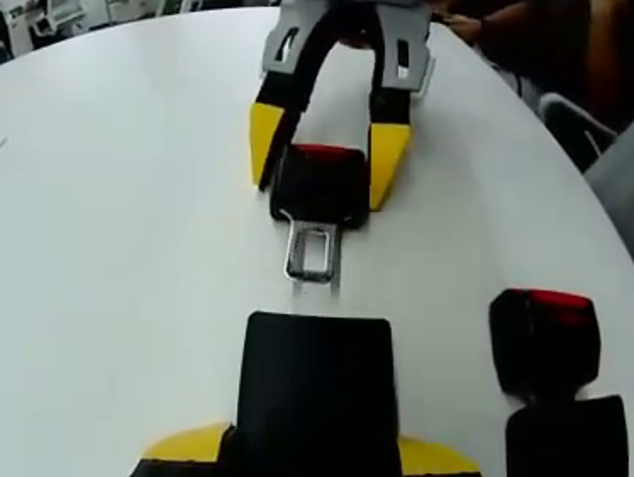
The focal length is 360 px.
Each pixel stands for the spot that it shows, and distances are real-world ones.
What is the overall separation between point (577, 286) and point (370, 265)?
0.131m

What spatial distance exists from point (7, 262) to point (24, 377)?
0.293 feet

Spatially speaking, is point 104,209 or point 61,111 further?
point 61,111

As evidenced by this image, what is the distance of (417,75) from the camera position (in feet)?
0.598

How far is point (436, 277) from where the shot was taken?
0.570ft

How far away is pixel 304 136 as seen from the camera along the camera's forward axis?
0.250m

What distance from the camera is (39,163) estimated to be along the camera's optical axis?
9.25 inches

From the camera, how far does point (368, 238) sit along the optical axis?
189 mm

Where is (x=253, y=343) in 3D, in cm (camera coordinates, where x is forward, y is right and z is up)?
(11.1, -2.0, -3.4)

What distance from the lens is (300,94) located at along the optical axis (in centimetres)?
20.6

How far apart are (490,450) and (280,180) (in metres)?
0.160

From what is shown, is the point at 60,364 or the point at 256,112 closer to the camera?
the point at 60,364

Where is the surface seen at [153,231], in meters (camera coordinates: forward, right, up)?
(0.186, -0.091, 0.005)

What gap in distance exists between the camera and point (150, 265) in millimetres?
171

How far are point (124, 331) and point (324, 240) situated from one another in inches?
4.29

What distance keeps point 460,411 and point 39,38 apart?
12.472 ft

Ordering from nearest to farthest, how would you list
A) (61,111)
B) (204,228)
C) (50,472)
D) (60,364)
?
(50,472), (60,364), (204,228), (61,111)

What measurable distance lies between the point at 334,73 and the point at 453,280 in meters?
0.253

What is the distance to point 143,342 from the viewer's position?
142 mm

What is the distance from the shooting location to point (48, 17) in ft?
6.635

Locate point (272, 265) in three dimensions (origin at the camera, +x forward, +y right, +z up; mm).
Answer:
(174, -22, -13)

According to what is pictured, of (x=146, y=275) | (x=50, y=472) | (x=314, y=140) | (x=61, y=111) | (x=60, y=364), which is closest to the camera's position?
(x=50, y=472)
